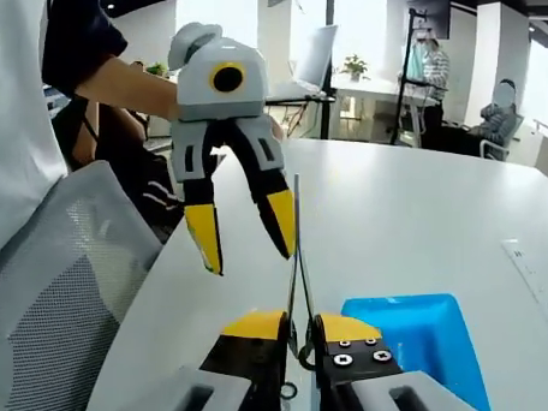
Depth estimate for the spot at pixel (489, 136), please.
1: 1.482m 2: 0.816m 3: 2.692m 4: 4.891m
1
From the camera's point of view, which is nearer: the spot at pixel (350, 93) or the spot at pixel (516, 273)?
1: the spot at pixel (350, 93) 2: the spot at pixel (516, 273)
2
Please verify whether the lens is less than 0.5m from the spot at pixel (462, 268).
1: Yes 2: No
1
